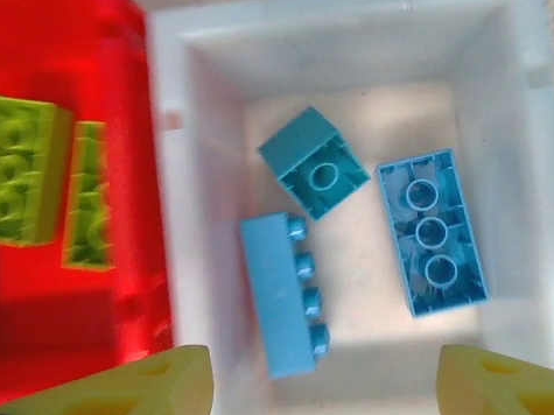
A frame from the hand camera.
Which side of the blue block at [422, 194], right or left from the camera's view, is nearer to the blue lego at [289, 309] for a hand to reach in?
left
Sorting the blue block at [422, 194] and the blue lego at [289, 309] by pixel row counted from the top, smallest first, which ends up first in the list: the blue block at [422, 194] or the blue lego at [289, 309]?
the blue block
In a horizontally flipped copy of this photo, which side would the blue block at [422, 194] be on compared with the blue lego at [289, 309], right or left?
left
